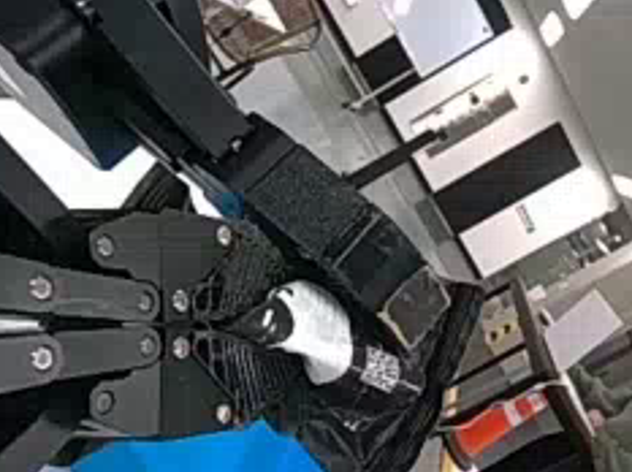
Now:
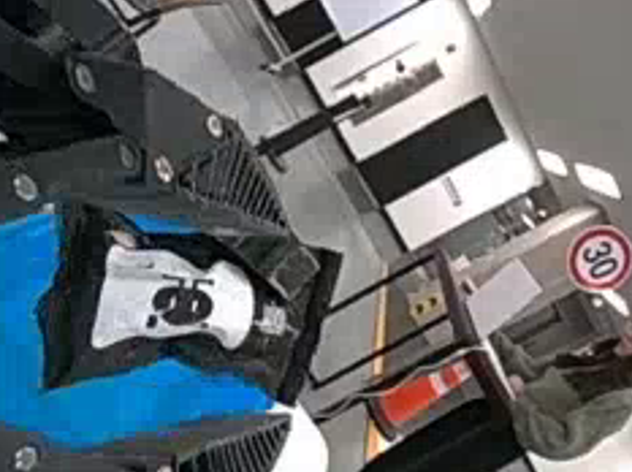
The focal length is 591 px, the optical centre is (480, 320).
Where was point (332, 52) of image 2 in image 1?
[409, 88]
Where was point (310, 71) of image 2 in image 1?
[389, 107]
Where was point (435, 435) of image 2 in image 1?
[512, 470]
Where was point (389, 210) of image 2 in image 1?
[463, 238]
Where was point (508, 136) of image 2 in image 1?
[582, 162]
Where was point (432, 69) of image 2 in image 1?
[505, 100]
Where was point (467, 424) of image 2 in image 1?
[545, 460]
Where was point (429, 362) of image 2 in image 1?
[506, 396]
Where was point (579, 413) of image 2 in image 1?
out of view
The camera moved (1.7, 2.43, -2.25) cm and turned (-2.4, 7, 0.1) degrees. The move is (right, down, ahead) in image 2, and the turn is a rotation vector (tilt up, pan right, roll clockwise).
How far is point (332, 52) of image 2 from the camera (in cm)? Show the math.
Match in image 1: (409, 88)
Lens distortion: small
With the camera's turn undone = (409, 88) rotated by (2.4, -7, -0.1) degrees = (332, 53)
Disparity in y = 53 - 52 = 1 px, too small to triangulate
Depth ≈ 613.7 cm
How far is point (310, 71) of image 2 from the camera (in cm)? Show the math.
Match in image 1: (389, 107)
Lens distortion: small
With the camera's turn undone = (389, 107) rotated by (2.4, -7, -0.1) degrees = (311, 73)
Disparity in y = 73 - 71 = 2 px, too small to triangulate
Depth ≈ 616.1 cm
